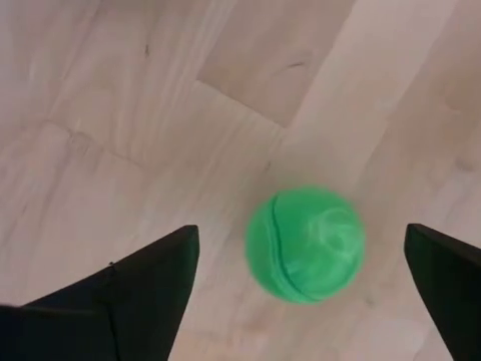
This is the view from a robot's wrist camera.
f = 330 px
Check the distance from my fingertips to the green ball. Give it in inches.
0.4

